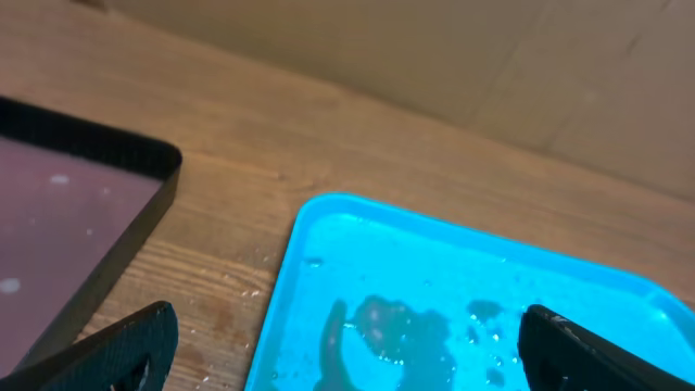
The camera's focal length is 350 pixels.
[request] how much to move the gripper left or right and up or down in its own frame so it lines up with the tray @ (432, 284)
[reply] 2.9 in right, 5.1 in down
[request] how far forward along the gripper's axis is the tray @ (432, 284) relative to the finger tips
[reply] 6.7 in
